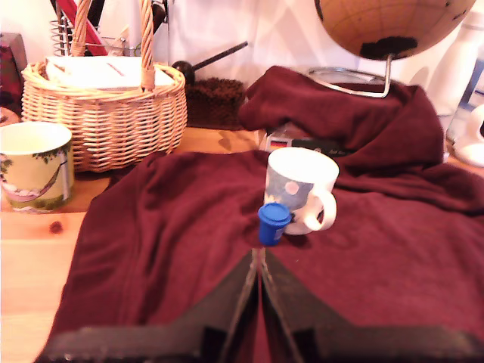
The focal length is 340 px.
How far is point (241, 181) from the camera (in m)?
0.501
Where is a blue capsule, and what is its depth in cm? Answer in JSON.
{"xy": [272, 223], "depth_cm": 36.6}
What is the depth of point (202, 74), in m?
0.686
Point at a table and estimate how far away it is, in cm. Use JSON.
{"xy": [34, 265], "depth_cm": 32.6}
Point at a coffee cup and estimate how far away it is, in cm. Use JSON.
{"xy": [300, 189], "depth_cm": 37.5}
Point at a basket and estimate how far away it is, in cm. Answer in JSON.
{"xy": [106, 113], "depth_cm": 41.1}
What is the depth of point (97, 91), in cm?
40.2
